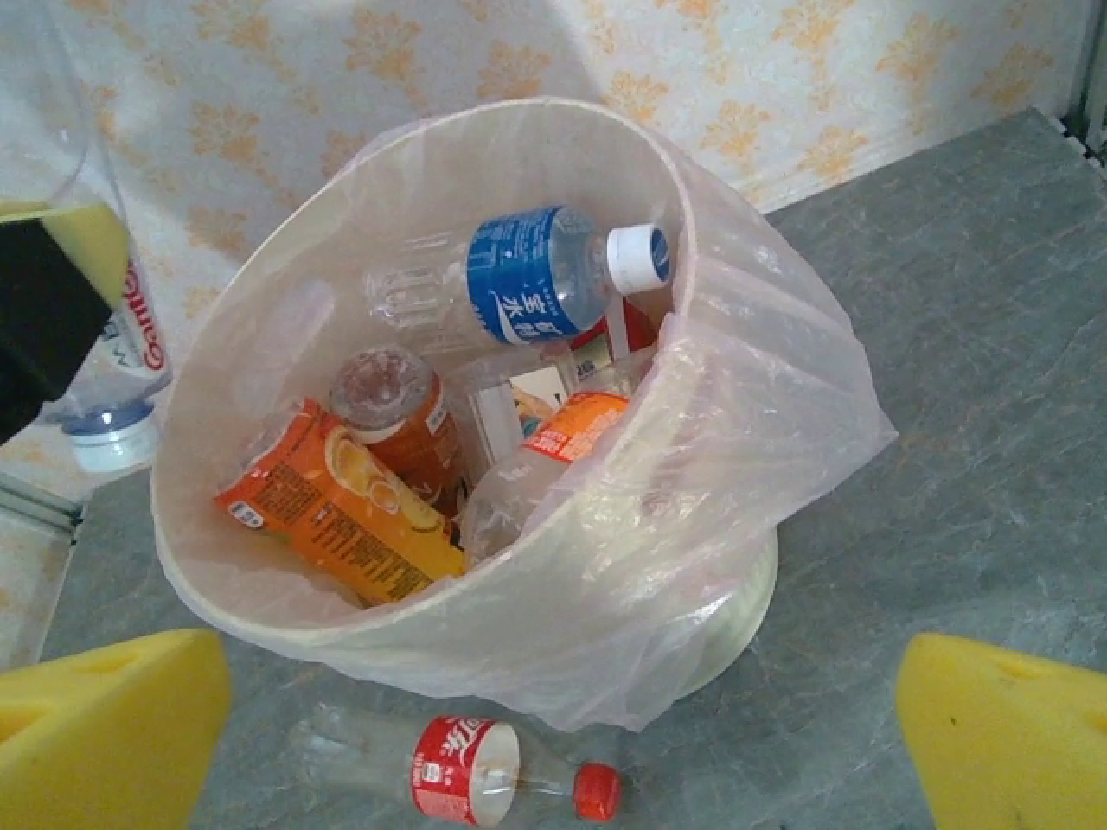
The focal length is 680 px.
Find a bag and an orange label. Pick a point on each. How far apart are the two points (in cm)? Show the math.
Bag: pixel (632, 592), depth ≈ 23.2 cm
Orange label: pixel (317, 488), depth ≈ 30.4 cm
Difference across the image ≈ 13.7 cm
Depth difference = 30.4 - 23.2 = 7.2 cm
Total distance = sqrt(difference across the image^2 + depth difference^2) = sqrt(13.7^2 + 7.2^2) = 15.5 cm
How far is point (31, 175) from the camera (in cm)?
24.2
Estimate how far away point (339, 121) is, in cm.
51.0
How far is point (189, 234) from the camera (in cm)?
57.4
